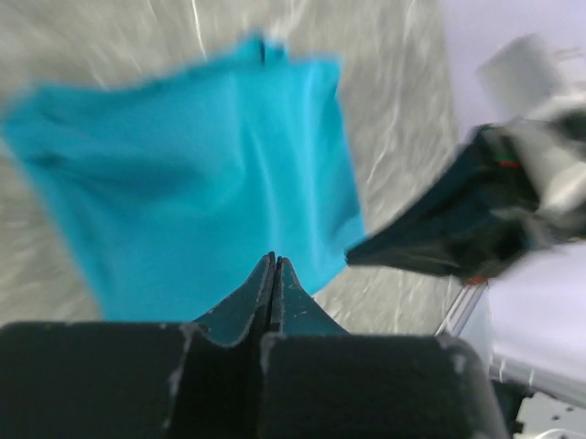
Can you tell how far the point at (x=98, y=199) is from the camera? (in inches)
approx. 8.1 in
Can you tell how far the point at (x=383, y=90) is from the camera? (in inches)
approx. 16.0 in
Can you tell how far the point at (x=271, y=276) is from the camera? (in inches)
approx. 4.7 in
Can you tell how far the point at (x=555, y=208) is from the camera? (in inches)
approx. 7.7 in
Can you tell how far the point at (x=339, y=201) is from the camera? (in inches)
approx. 13.3 in
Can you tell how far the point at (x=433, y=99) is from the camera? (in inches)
approx. 19.4 in
